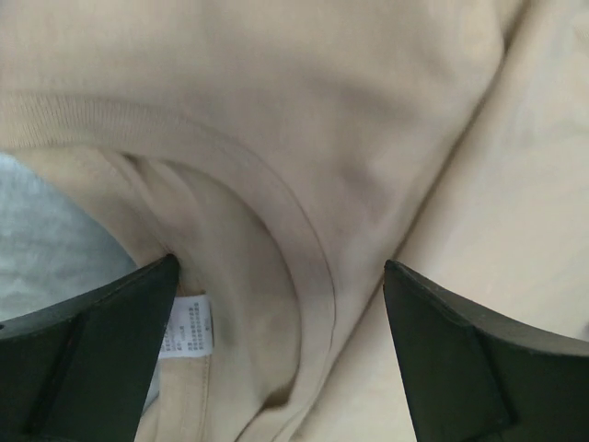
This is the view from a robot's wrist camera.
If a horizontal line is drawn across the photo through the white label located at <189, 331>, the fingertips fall above it.
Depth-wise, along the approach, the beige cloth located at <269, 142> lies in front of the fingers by 3 centimeters.
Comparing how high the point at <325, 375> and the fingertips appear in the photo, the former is lower.
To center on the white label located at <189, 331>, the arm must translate left.
